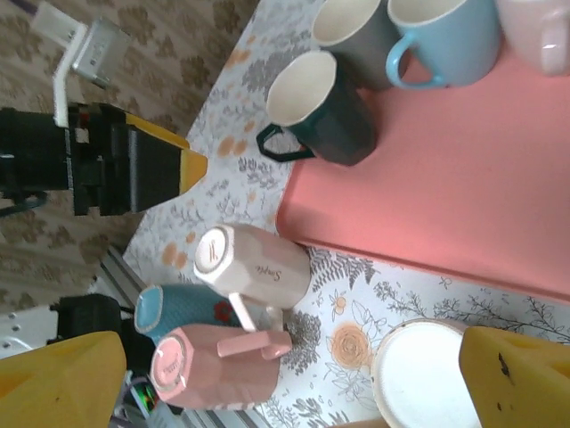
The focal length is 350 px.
If a reach ended at the pink mug at (207,367) instead of the blue mug at (451,35), which way must the arm go to fix it, right or left?
right
If this picture were rotated 90 degrees counterclockwise, which of the blue mug at (451,35) or the pink mug at (207,367) would be further left?
the blue mug
Suppose a light puff of air blows the pink mug at (207,367) slightly toward the camera's right. Do the pink mug at (207,367) and the blue mug at (451,35) end up closer together or further apart?
closer together
